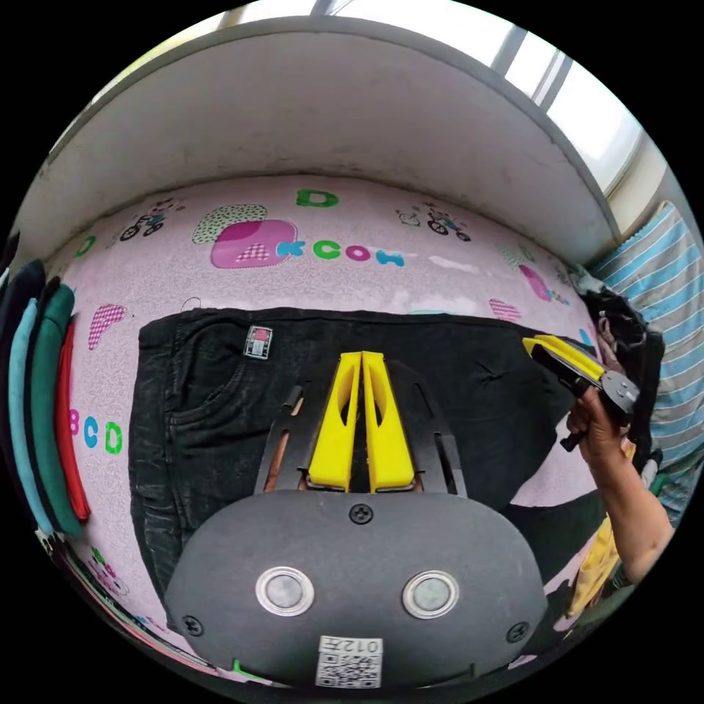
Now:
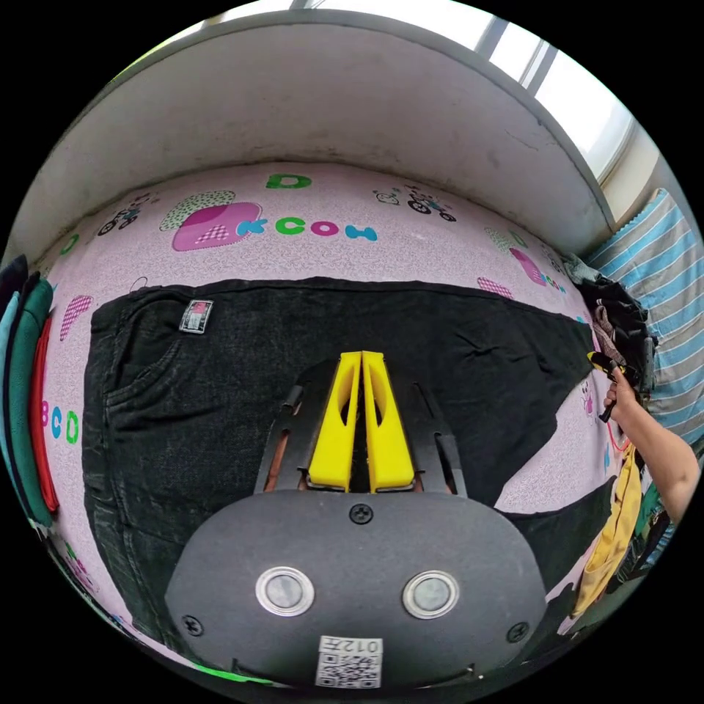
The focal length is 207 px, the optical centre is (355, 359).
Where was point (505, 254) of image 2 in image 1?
[515, 271]
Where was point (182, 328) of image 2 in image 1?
[246, 353]
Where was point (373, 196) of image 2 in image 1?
[396, 216]
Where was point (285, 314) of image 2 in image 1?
[337, 341]
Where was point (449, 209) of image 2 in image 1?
[464, 227]
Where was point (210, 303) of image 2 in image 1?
[270, 330]
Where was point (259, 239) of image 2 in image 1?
[300, 262]
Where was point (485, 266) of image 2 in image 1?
[496, 287]
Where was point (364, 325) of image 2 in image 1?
[400, 350]
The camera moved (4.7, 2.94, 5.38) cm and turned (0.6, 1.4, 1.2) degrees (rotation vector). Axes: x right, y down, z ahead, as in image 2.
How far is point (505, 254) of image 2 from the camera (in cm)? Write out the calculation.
Match in image 1: (515, 271)
Lens distortion: too large to triangulate
Estimated depth ≈ 47.6 cm
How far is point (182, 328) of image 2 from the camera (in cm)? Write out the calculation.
Match in image 1: (246, 353)
Lens distortion: too large to triangulate
Estimated depth ≈ 17.9 cm
